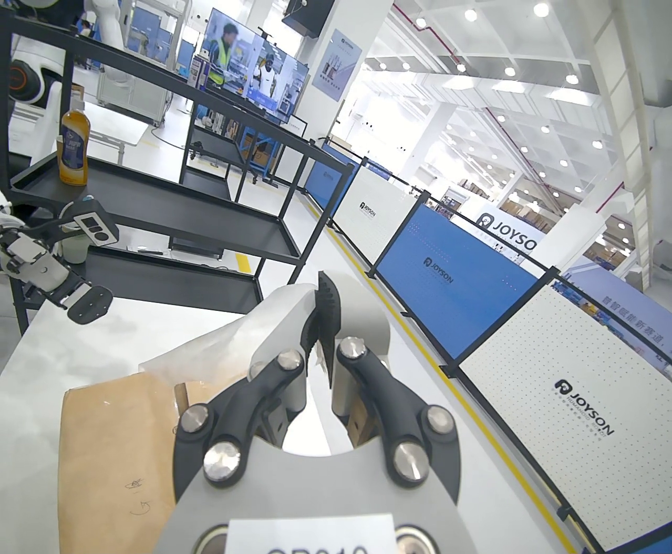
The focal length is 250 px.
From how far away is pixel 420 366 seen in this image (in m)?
2.050

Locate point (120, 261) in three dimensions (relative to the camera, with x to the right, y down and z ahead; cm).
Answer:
(-80.1, -5.3, 89.1)

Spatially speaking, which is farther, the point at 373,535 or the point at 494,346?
the point at 494,346

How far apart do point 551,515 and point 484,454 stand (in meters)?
0.526

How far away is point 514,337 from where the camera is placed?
1926 millimetres

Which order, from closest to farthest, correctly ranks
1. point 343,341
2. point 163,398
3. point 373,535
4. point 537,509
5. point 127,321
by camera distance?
point 373,535 → point 343,341 → point 163,398 → point 127,321 → point 537,509

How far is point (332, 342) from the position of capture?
0.318 ft

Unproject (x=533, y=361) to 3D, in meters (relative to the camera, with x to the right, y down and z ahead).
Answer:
(1.410, 0.615, 1.805)

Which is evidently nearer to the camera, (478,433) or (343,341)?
(343,341)

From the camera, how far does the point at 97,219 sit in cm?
33.1

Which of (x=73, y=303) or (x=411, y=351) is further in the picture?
(x=411, y=351)

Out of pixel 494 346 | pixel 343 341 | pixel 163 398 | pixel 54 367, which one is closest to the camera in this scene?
pixel 343 341

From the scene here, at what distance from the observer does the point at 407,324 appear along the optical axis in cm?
252.7

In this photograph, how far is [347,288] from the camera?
4.23 inches

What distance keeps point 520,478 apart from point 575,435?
447mm

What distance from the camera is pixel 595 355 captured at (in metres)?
1.538

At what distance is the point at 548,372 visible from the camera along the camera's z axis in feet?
5.644

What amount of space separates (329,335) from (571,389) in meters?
2.262

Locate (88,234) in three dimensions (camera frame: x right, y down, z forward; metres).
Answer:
(-0.359, -0.060, 0.340)

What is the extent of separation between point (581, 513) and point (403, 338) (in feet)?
5.111

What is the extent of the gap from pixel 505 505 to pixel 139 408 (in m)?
1.993

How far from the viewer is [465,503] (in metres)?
1.285

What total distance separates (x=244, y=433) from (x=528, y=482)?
2.376m
